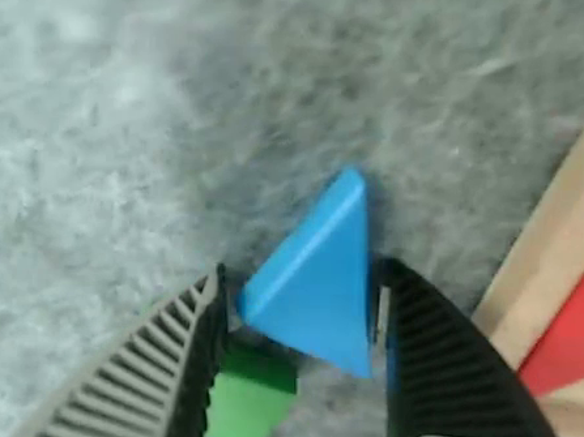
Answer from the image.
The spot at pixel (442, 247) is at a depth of 4.0 inches.
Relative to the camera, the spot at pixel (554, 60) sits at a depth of 3.2 inches.
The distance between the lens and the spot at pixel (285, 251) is 4.0 inches.
